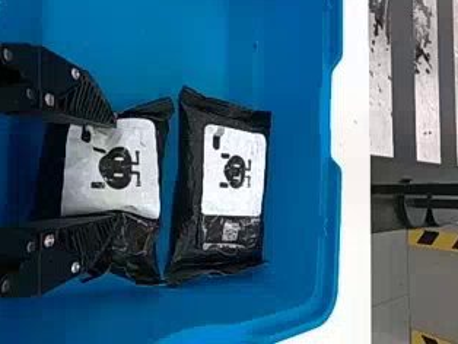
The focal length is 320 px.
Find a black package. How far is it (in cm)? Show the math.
Pixel: (216, 236)
Edges: (213, 273), (226, 103)
Size in the image = sqrt((226 - 213)^2 + (273 - 103)^2) = 170 px
Real size: about 12.5 cm
Depth = focal length * real size / size in the image = 320 * 12.5 / 170 = 23.5 cm
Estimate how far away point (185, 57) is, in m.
0.25
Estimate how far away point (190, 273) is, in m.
0.22
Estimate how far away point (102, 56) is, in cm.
21.3
